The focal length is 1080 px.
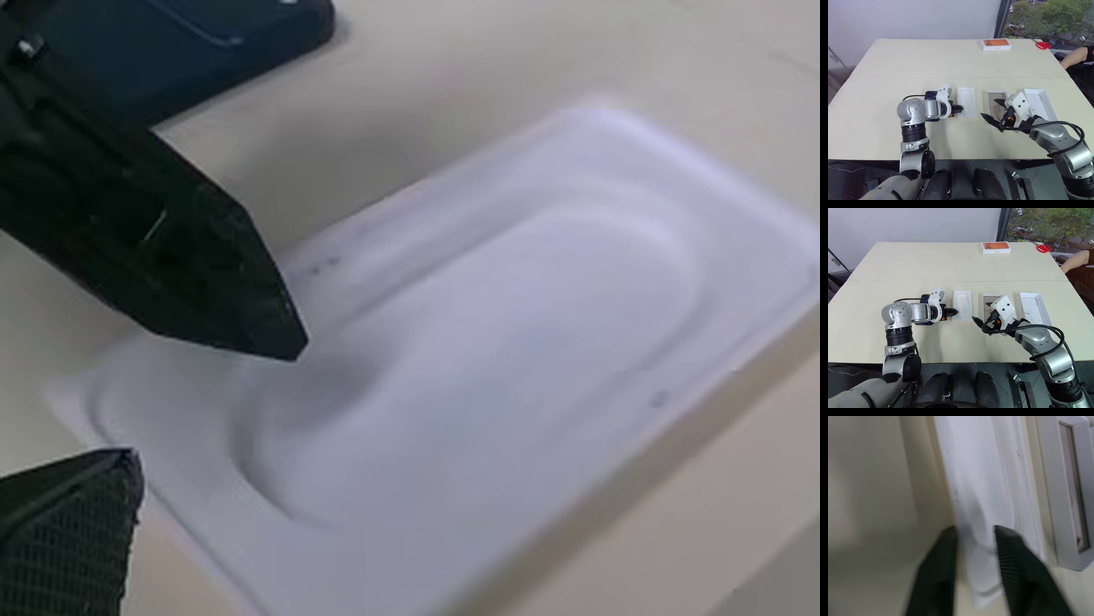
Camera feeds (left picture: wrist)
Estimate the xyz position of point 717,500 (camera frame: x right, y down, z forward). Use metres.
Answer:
(0.060, 0.038, 0.208)

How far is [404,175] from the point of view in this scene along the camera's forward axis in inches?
10.98

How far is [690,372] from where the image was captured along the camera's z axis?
231 mm

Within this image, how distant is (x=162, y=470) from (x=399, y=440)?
4.7 centimetres

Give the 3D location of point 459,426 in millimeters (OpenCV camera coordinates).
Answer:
(10, 24, 219)

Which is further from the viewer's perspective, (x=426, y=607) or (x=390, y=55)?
(x=390, y=55)

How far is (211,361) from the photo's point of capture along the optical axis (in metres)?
0.228

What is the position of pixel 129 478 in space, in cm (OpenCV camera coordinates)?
(-2.6, 1.6, 10.0)

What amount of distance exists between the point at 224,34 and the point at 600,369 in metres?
0.150

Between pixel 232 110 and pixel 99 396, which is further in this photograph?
pixel 232 110

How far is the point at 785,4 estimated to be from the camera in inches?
13.68

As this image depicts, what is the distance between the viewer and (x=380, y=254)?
256 mm

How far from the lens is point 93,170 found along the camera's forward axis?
19.1 centimetres

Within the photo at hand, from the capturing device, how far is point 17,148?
0.183 meters

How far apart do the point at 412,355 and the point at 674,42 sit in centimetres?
15.2

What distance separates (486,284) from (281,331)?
0.055 m

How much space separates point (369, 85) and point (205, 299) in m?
0.121

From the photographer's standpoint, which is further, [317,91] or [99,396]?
[317,91]

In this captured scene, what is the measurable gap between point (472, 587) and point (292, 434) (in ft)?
0.159

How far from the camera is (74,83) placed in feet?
0.621

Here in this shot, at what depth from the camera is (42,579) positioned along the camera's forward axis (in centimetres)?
7.7
